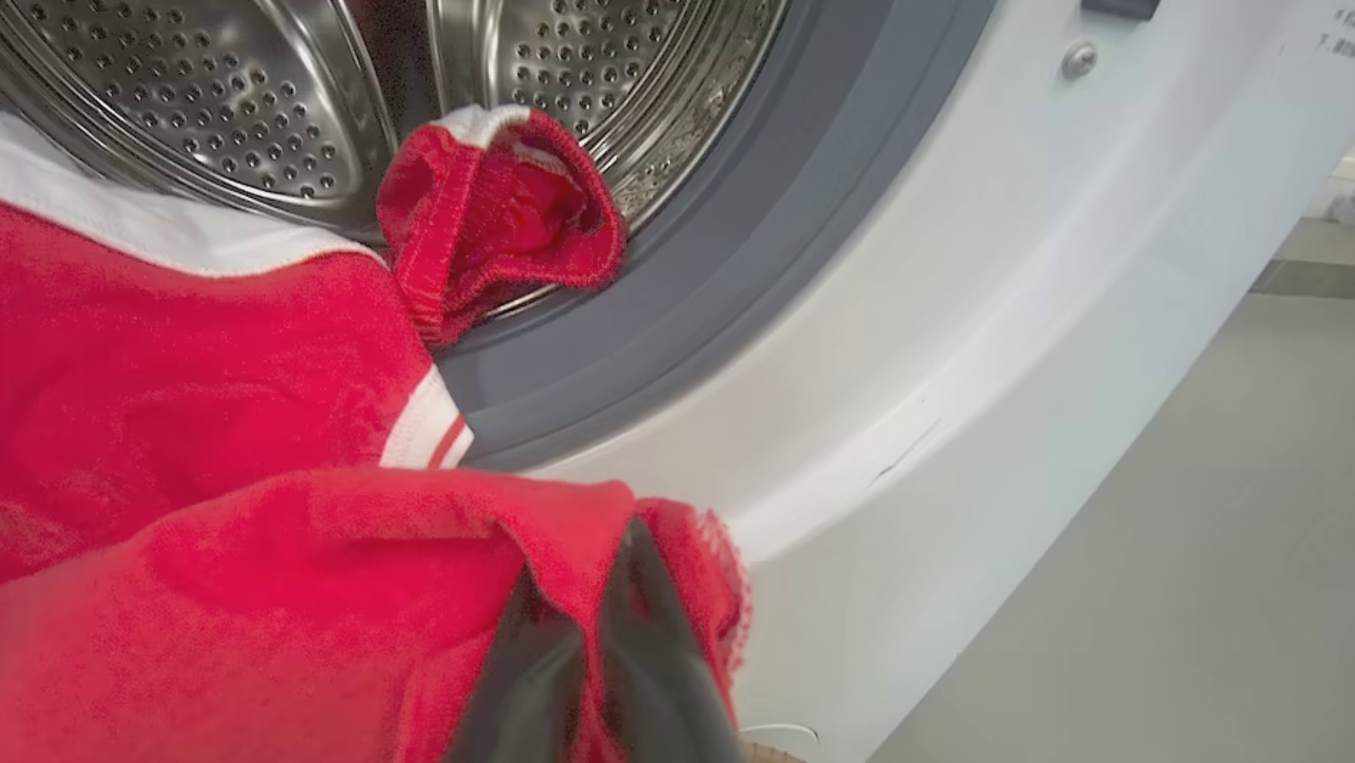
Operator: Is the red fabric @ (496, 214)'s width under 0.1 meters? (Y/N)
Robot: Y
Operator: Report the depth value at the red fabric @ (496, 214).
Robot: 24.1 centimeters
